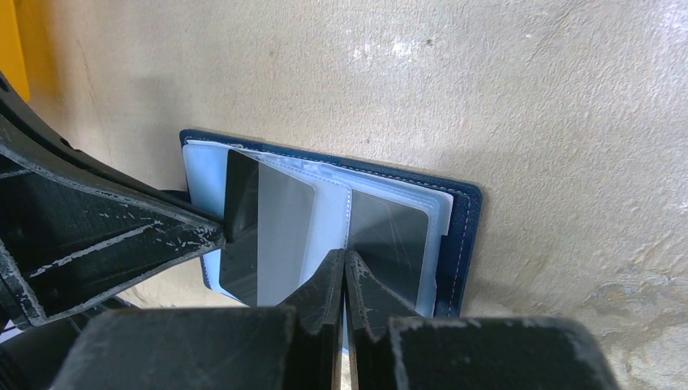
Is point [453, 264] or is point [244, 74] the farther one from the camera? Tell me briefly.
I'd go with point [244, 74].

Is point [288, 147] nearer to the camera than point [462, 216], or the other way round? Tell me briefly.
That would be point [462, 216].

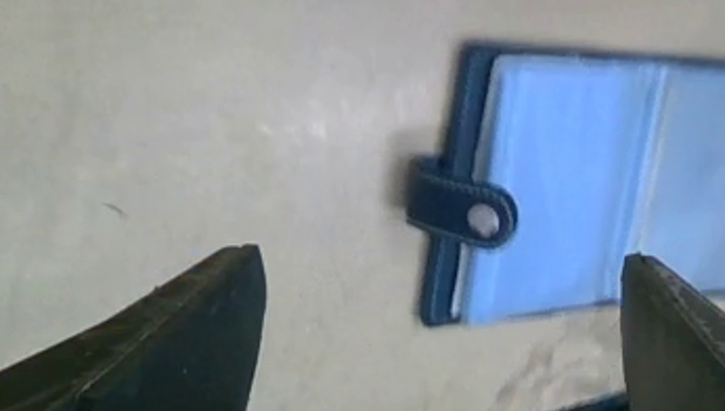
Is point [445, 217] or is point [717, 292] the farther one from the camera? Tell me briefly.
I'd go with point [717, 292].

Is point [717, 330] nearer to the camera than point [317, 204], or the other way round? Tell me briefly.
That would be point [717, 330].

